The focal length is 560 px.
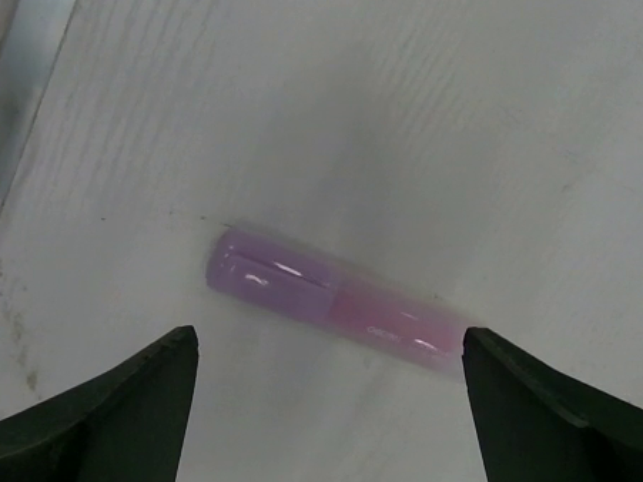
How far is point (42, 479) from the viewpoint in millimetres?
70

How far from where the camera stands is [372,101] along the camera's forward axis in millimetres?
190

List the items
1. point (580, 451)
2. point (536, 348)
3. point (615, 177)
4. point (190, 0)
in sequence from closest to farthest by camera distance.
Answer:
point (580, 451)
point (190, 0)
point (615, 177)
point (536, 348)

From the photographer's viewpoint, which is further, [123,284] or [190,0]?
[123,284]

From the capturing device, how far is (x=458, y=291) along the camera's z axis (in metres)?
0.218

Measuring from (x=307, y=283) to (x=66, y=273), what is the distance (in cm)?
8.8

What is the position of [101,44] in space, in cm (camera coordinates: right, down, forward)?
(-6.9, -6.2, 17.8)

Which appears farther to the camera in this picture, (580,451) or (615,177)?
(615,177)

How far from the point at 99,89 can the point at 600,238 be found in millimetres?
189

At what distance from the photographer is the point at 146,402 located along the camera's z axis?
0.107 metres

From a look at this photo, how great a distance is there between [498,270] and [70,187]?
0.159 meters

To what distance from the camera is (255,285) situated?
0.650 feet

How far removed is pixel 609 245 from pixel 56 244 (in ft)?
0.681

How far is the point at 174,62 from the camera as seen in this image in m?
0.181

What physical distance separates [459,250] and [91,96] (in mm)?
139

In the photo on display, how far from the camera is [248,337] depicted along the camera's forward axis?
8.65 inches

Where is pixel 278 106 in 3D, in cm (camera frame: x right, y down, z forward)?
(-1.4, -4.5, 18.8)

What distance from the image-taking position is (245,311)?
0.707 ft

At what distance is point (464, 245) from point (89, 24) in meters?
0.148

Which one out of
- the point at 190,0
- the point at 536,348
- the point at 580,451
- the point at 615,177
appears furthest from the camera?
the point at 536,348

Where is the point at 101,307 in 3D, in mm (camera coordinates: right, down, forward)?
(-82, 25, 211)

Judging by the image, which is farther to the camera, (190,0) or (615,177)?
(615,177)

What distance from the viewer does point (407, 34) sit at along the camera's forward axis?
18.3cm
